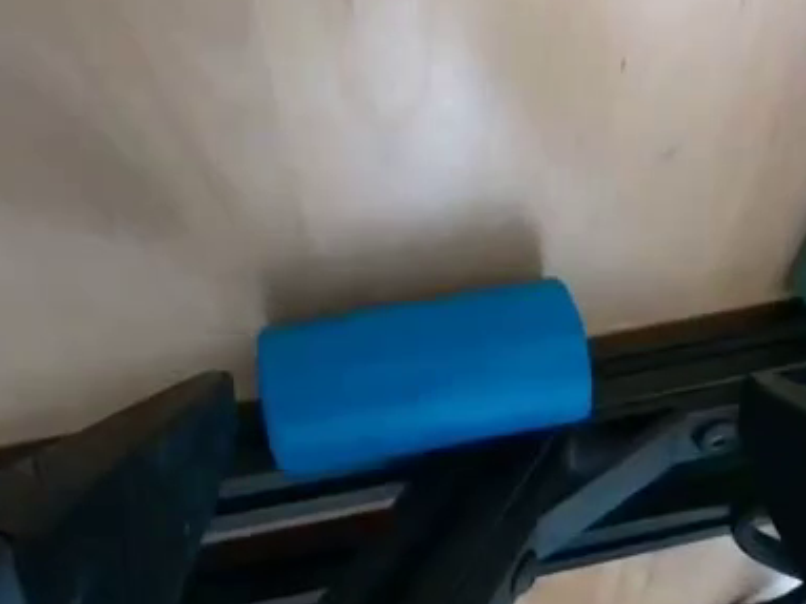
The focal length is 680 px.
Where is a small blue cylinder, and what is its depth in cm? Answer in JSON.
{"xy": [415, 377], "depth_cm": 12.5}
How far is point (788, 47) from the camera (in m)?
0.12
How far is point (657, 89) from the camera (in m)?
0.12
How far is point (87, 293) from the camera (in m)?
0.13
